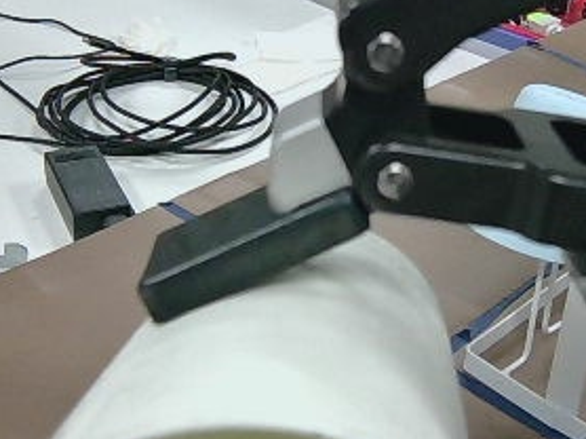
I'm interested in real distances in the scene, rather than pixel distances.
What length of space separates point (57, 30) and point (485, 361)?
77.0cm

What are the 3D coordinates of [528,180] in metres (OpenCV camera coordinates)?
(0.035, -0.006, 0.142)

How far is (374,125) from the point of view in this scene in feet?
0.475

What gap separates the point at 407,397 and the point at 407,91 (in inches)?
1.73

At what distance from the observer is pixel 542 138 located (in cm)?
15.7

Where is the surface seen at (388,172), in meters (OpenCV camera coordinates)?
(0.014, -0.007, 0.144)

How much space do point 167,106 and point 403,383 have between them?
87.7 cm

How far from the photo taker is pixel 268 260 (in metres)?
0.153

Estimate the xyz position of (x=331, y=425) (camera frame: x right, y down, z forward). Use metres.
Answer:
(0.005, 0.025, 0.122)

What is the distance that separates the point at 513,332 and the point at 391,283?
0.436 metres

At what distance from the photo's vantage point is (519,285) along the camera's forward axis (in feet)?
2.089

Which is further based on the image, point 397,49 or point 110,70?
point 110,70

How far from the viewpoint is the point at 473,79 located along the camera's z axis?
35.98 inches

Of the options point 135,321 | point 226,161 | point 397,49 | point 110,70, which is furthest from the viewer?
point 110,70

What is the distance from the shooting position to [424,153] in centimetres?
14.3

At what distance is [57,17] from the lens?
1185 mm

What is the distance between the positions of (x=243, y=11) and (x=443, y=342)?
3.606 ft

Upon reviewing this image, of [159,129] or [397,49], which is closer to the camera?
[397,49]

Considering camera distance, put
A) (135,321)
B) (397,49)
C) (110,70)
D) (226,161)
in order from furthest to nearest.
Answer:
1. (110,70)
2. (226,161)
3. (135,321)
4. (397,49)

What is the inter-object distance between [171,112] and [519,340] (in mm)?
505

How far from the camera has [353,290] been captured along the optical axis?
0.538 ft

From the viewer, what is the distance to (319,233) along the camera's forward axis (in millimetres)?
151

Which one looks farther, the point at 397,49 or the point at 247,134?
the point at 247,134
